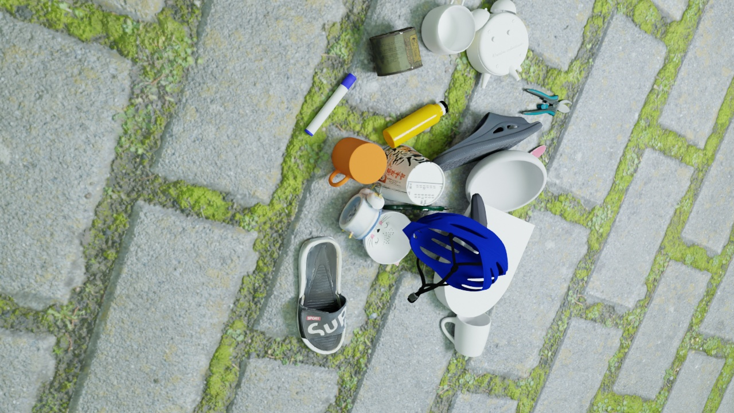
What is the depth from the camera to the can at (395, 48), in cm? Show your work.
Edges: (372, 58), (418, 46)
True span across the view ≈ 9.2 cm
Span in the image = √((418 − 372)² + (58 − 46)²) = 48 px
Focal length ≈ 530 px
Distance = focal length × true span / span in the image = 530 × 9.2 / 48 = 101.6 cm
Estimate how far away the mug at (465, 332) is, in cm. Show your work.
Edges: (439, 325), (490, 325)
True span across the view ≈ 12.2 cm
Span in the image = 490 − 439 = 51 px
Distance = focal length × true span / span in the image = 530 × 12.2 / 51 = 126.8 cm
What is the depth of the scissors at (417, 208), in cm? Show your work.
Edges: (382, 207), (450, 208)
True span across the view ≈ 14.6 cm
Span in the image = √((450 − 382)² + (208 − 207)²) = 68 px
Distance = focal length × true span / span in the image = 530 × 14.6 / 68 = 113.8 cm
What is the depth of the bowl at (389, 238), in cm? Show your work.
Edges: (387, 211), (387, 264)
True span across the view ≈ 11.4 cm
Span in the image = 264 − 211 = 53 px
Distance = focal length × true span / span in the image = 530 × 11.4 / 53 = 114.0 cm
